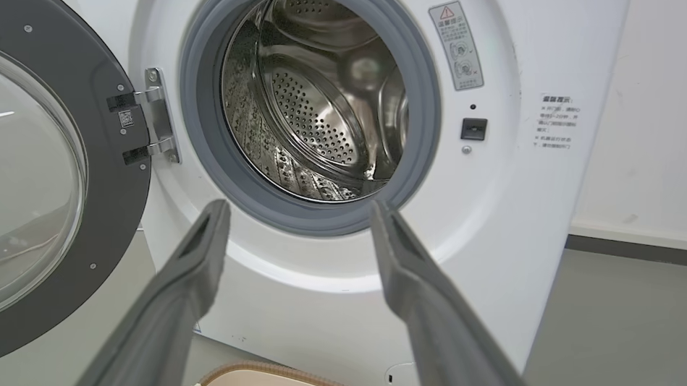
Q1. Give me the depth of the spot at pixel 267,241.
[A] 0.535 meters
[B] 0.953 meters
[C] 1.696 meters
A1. [A]

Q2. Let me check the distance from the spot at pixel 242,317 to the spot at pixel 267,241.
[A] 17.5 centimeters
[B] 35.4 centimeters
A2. [A]

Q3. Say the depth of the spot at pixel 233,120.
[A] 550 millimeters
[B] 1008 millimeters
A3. [A]

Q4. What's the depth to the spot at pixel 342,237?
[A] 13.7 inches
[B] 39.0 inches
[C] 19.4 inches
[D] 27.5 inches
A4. [C]

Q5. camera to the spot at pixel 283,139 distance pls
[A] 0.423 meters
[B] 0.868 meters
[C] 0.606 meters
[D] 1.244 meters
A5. [B]

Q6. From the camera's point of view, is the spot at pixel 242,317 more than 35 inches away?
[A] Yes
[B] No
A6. [B]

